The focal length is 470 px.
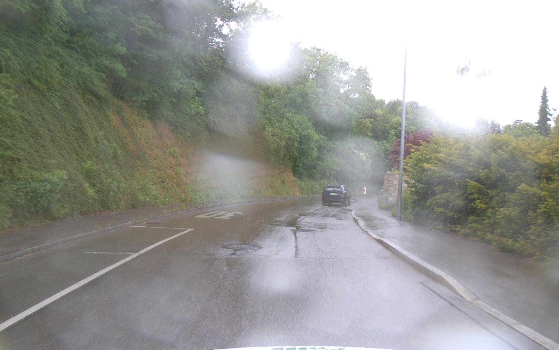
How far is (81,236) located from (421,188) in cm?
933

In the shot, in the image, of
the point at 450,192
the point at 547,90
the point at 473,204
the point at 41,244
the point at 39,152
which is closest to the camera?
the point at 41,244

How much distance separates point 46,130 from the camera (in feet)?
46.3

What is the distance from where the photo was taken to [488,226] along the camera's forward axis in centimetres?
1040

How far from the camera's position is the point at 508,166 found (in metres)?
9.95

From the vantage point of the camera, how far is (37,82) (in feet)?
49.2

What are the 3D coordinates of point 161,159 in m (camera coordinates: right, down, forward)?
(-6.21, -0.59, 23.73)

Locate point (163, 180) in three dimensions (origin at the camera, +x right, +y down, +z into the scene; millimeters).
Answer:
(-5768, 407, 22532)

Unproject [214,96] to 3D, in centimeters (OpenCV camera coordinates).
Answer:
(-532, -555, 3612)

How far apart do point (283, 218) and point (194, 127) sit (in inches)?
539

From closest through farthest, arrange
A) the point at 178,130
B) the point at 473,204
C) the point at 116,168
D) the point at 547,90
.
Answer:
the point at 473,204 < the point at 116,168 < the point at 178,130 < the point at 547,90

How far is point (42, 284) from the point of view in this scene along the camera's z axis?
1164cm

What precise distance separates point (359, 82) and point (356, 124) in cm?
670

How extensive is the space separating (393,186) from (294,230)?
49.7 feet

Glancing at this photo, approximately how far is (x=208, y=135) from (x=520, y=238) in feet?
87.4

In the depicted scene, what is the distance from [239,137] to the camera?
38346mm

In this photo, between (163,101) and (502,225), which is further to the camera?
(163,101)

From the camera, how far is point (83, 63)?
62.8 feet

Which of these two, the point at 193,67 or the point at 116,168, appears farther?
the point at 193,67

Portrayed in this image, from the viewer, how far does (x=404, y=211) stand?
17.5 metres

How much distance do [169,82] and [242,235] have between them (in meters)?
16.4

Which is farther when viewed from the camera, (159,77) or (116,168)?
(159,77)

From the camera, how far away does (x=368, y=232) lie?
44.7 ft
